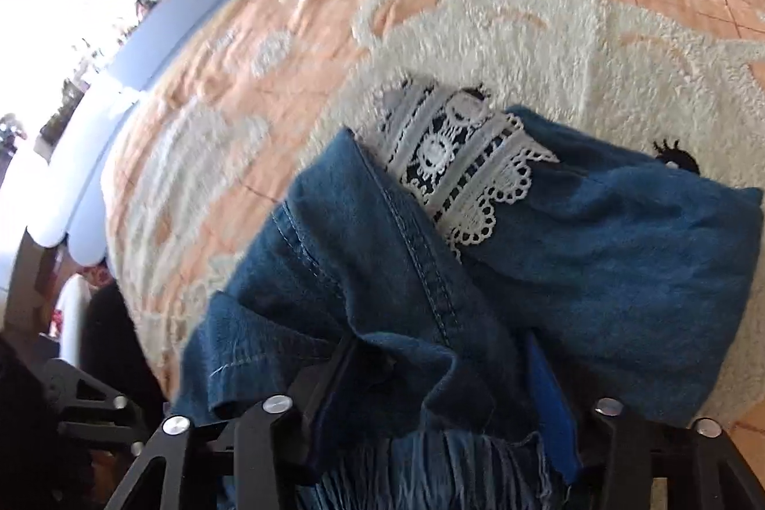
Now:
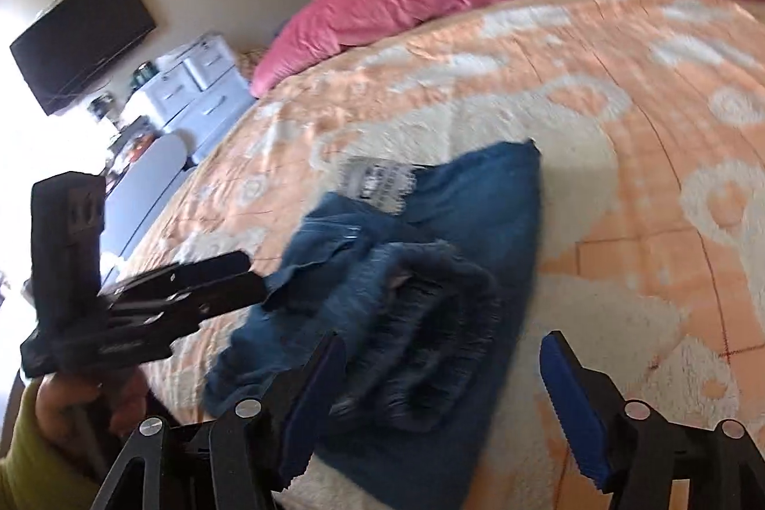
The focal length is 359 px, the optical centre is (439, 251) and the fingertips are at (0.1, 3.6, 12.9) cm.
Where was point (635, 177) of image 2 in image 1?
out of view
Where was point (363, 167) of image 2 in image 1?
[433, 108]
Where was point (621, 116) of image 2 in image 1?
out of view
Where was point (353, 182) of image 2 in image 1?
[403, 129]
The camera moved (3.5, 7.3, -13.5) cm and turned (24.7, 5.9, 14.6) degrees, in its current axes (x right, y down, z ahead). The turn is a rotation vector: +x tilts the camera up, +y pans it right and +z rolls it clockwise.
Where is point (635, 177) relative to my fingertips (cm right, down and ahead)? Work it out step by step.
In image 1: out of view, so can't triangulate
Depth by eye ≈ 21.8 cm
Right of the camera ≈ 13.6 cm
Down from the camera ≈ -5.1 cm
Offset = (right, down, depth) − fingertips = (13.6, -5.1, 21.8) − (0.1, 3.6, 12.9) = (13.5, -8.7, 8.9) cm
Between the fingers? no
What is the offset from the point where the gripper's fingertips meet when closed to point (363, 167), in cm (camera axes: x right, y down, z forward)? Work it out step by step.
In image 1: (433, 108)
Lens distortion: small
Without the rotation = (433, 108) rotated by (-24.7, -5.9, -14.6) degrees = (383, 278)
Shift in y = 278 − 167 = 111 px
Pixels from centre = 278 − 251 = 27 px
Depth = (focal length × move down − pixels from centre × move ahead) ÷ shift = (359 × 7.3 − 27 × (-13.5)) ÷ 111 = (2620.7 − (-364.5)) ÷ 111 = 2985.2 ÷ 111 = 26.9 cm
Right of the camera ≈ -5.9 cm
Down from the camera ≈ -6.5 cm
Offset = (right, down, depth) − fingertips = (-5.9, -6.5, 26.9) − (0.1, 3.6, 12.9) = (-6.0, -10.1, 14.0) cm
Between the fingers? no
